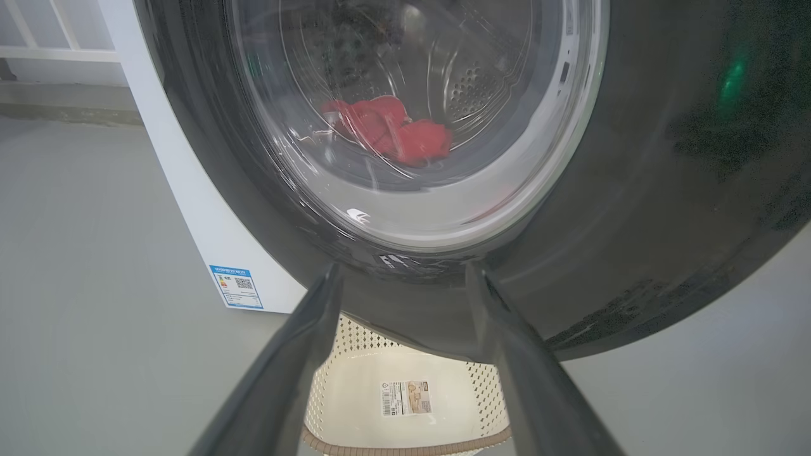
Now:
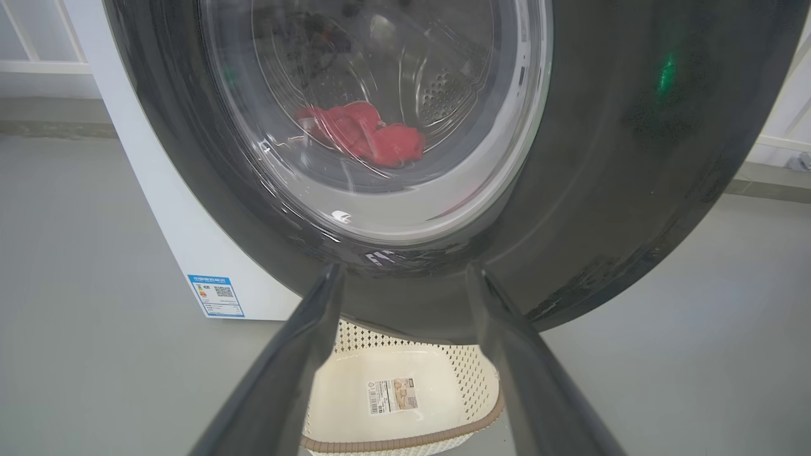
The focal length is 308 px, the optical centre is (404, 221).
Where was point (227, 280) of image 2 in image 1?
[247, 272]
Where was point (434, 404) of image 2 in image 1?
[449, 411]
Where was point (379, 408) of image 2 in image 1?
[392, 410]
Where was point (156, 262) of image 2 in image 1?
[182, 249]
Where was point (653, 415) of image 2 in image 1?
[681, 438]
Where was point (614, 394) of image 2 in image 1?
[640, 414]
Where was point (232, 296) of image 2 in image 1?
[252, 288]
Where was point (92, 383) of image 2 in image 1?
[116, 365]
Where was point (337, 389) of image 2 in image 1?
[351, 387]
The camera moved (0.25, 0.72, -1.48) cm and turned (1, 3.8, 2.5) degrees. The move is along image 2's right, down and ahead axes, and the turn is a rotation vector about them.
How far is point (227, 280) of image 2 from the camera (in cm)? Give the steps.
In image 1: (247, 272)
Lens distortion: small
With the camera's turn undone = (247, 272) rotated by (-1, -3.8, -2.5) degrees = (222, 287)
Parallax in y = 287 − 280 = 7 px, too small to triangulate
Depth ≈ 48.6 cm
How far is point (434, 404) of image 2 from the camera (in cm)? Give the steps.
In image 1: (449, 411)
Lens distortion: small
With the camera's turn undone = (449, 411) rotated by (-1, -3.8, -2.5) degrees = (437, 415)
Parallax in y = 415 − 404 = 11 px
Pixels from centre = 415 − 221 = 194 px
Depth = (focal length × move down − pixels from centre × move ahead) ÷ parallax = (308 × 0.72 − 194 × (-1.48)) ÷ 11 = (221.76 − (-287.12)) ÷ 11 = 508.88 ÷ 11 = 46.3 cm
